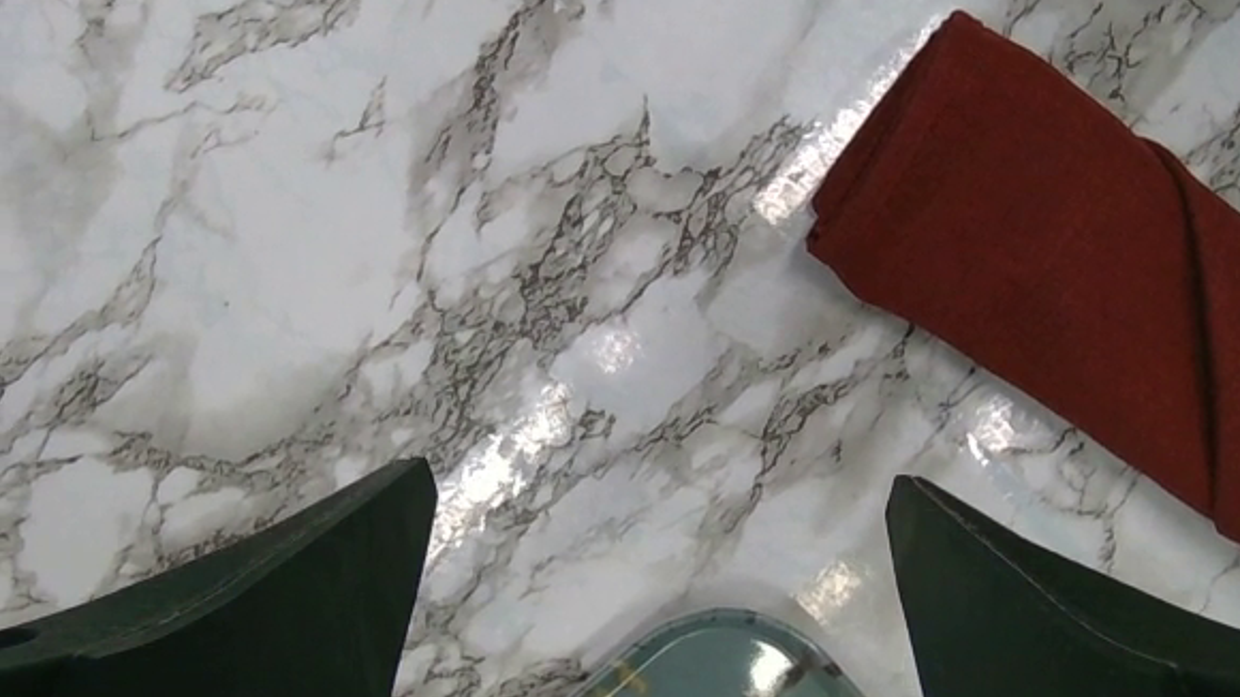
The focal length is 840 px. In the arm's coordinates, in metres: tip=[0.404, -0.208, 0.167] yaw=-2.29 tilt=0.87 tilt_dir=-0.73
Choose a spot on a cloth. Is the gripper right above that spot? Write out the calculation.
Cloth: pixel (993, 208)
Spot straight below the gripper: (667, 442)
Offset right in the picture ≈ 0.104 m
Offset up in the picture ≈ 0.076 m
Picture right, in the arm's axes = (cos(yaw), sin(yaw)) = (cos(-2.29), sin(-2.29)) = (-0.659, -0.752)
Picture up, in the arm's axes = (-sin(yaw), cos(yaw)) = (0.752, -0.659)
Move = offset right × picture right + offset up × picture up = 0.104 × (-0.659, -0.752) + 0.076 × (0.752, -0.659) = (-0.011, -0.128) m
New position = tip + move = (0.404, -0.208) + (-0.011, -0.128) = (0.393, -0.336) m
Length of the move = √((-0.011)² + (-0.128)²) = 0.128 m
Lined up (within 0.02 m)? 0.128 ≥ 0.02, so no
